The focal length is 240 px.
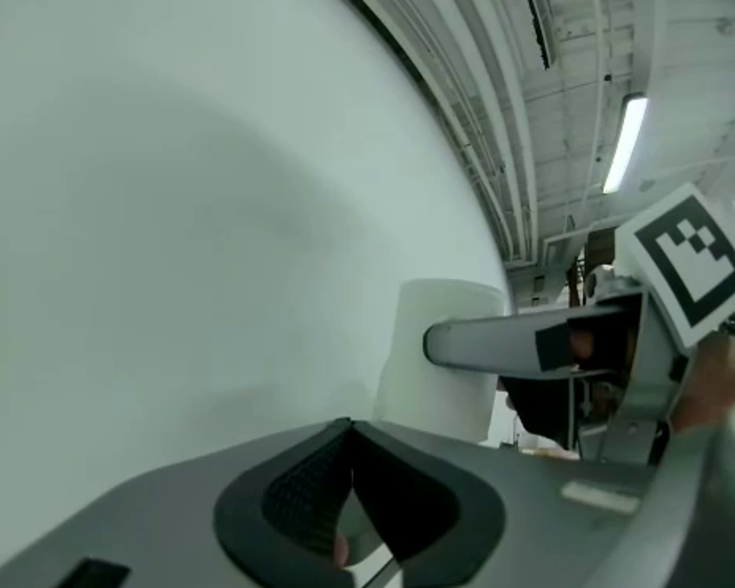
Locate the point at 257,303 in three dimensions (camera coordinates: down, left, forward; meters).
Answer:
(0.007, 0.090, 0.183)

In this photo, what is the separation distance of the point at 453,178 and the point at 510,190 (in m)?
1.23

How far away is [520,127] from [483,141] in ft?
0.99

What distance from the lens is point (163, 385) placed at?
0.368 ft

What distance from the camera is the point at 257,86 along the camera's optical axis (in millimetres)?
218

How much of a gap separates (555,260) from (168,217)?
5.37 metres

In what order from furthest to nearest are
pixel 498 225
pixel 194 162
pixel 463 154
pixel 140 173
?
pixel 498 225 > pixel 463 154 > pixel 194 162 > pixel 140 173

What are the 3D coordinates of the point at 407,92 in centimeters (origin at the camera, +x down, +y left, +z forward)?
(-90.7, -20.2, 90.6)

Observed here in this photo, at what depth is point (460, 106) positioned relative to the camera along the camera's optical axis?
1.34 m

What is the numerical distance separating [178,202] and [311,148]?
7.75 inches

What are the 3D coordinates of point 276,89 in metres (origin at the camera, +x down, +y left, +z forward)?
(-0.268, 0.111, 0.243)

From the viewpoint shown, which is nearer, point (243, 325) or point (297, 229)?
point (243, 325)

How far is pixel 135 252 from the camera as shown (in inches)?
4.37

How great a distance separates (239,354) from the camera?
0.16m

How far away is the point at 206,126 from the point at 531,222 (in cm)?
335.1

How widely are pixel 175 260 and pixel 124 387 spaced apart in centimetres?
8.9

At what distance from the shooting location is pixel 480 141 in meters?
1.61

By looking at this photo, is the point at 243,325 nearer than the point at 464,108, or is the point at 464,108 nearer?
the point at 243,325

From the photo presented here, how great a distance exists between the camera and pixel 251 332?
0.568ft

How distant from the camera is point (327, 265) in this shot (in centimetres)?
26.3

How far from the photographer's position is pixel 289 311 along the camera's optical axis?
20.8cm

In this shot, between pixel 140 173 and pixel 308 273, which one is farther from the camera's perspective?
pixel 308 273

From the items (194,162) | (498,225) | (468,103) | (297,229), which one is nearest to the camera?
(194,162)
